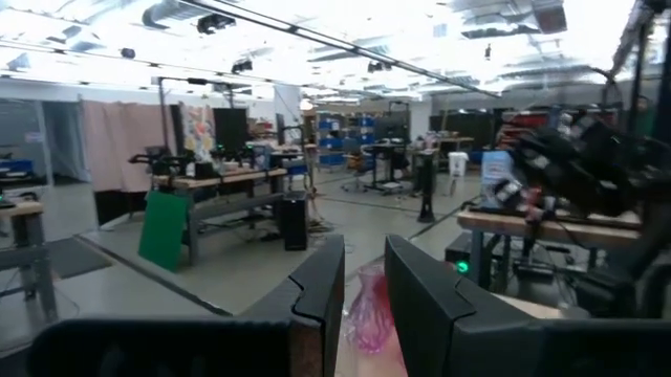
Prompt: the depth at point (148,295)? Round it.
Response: About 9 feet

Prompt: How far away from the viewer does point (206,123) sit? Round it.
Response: About 12 feet

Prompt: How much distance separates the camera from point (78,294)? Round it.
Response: About 9 feet

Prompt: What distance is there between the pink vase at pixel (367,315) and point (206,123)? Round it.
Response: About 12 feet

